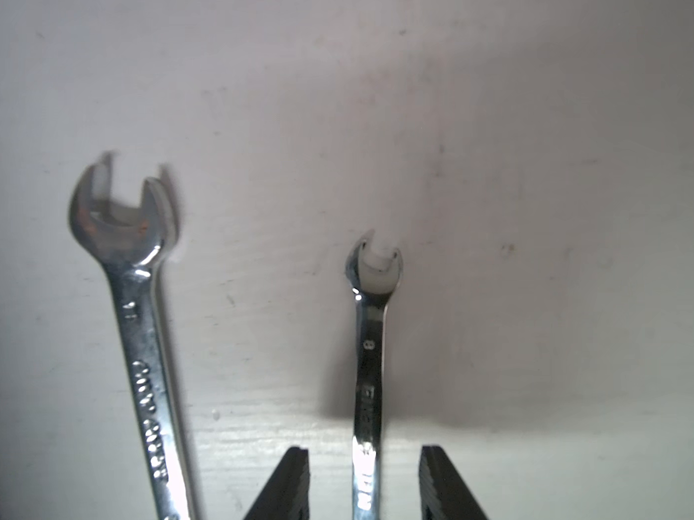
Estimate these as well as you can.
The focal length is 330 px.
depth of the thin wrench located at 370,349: 10.2 centimeters
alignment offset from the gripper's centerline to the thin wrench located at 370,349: right 0.3 centimeters / up 2.3 centimeters
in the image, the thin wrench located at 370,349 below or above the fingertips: above
